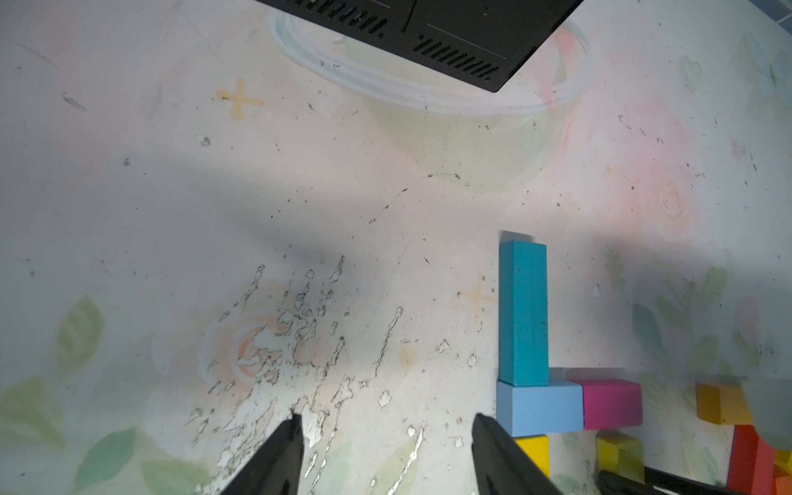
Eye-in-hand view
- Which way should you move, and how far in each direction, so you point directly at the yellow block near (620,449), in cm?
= right by 16.1, then down by 11.0
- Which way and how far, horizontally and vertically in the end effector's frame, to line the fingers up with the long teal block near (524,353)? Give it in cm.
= right by 8.6, then down by 4.3
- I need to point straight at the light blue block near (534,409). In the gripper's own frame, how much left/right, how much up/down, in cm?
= right by 9.2, then down by 7.0
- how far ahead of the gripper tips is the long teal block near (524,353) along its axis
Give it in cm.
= 7.1
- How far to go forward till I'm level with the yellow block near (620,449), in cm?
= 5.4
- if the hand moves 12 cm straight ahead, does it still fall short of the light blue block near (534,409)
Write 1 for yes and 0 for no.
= 0
